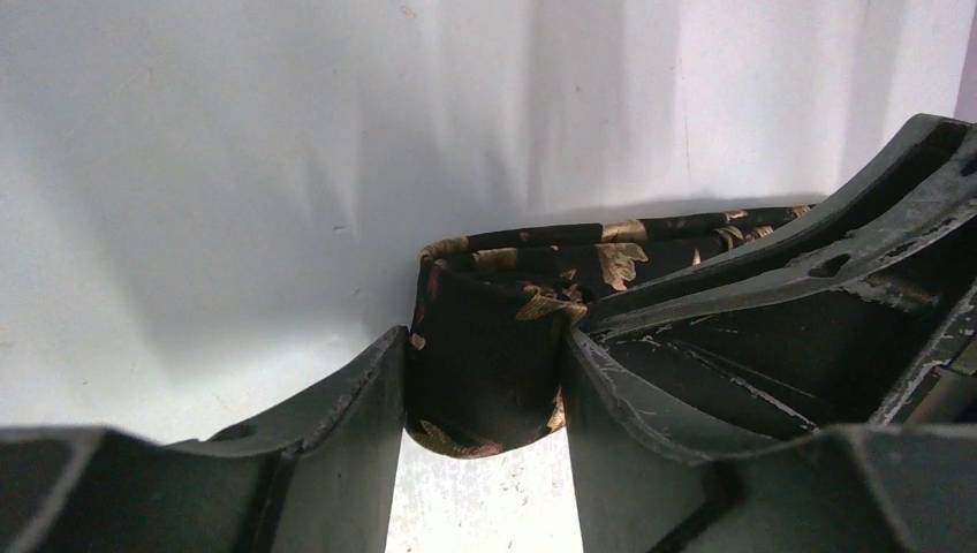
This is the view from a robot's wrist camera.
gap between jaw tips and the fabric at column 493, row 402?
roughly 0.026 metres
